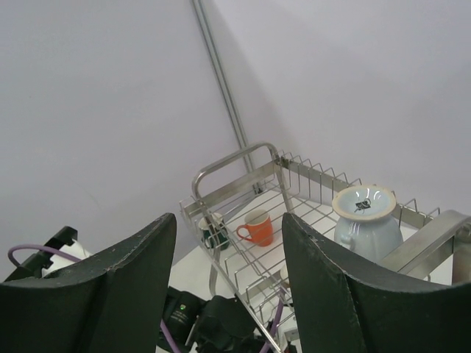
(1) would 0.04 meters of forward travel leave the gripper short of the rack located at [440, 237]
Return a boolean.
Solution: true
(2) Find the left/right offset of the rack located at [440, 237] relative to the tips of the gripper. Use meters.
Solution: Roughly 0.198 meters to the right for the rack located at [440, 237].
